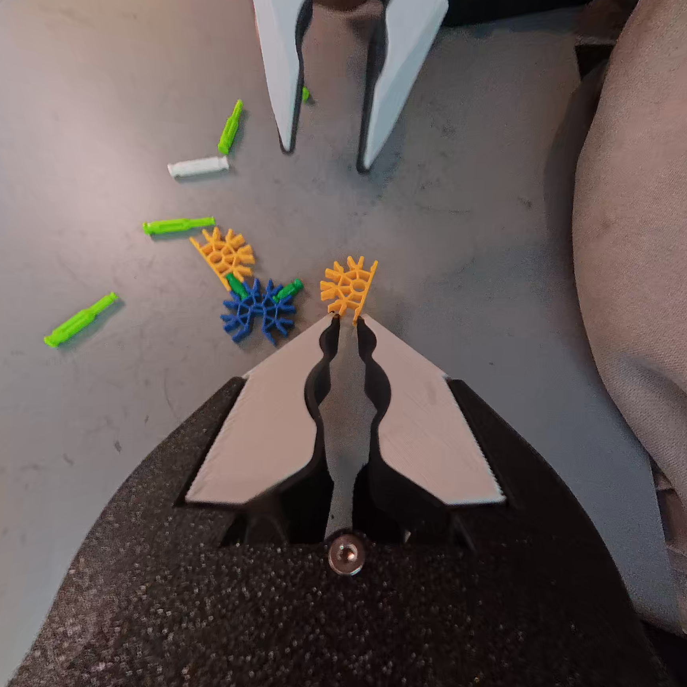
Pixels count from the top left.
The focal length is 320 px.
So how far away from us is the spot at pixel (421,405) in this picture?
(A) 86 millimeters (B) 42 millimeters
(A)
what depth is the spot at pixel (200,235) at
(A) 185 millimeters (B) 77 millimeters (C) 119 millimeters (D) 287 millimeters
(A)
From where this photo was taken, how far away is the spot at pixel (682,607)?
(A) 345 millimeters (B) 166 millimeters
(B)
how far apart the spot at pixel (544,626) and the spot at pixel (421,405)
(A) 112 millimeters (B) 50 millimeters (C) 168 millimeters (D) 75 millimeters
(B)
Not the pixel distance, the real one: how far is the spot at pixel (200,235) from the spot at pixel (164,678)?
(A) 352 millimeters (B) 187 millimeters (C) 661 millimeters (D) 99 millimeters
(B)
